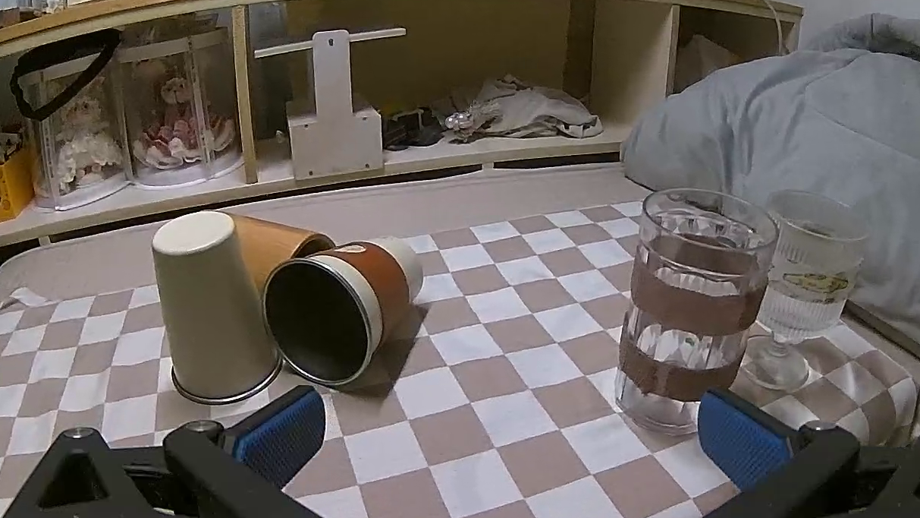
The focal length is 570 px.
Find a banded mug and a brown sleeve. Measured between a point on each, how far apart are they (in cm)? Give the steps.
Banded mug: at (692, 313), depth ≈ 28.1 cm
Brown sleeve: at (381, 273), depth ≈ 35.6 cm
Gap in the image plane ≈ 17.6 cm
Depth gap = 35.6 - 28.1 = 7.5 cm
Straight-line distance = √(gap in the image plane² + depth gap²) = √(17.6² + 7.5²) = 19.1 cm
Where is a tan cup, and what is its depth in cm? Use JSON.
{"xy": [278, 243], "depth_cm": 37.1}
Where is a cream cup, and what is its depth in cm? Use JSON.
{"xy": [210, 305], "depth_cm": 30.7}
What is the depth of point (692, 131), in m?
0.777
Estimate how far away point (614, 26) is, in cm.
104.1
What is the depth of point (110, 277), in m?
0.521
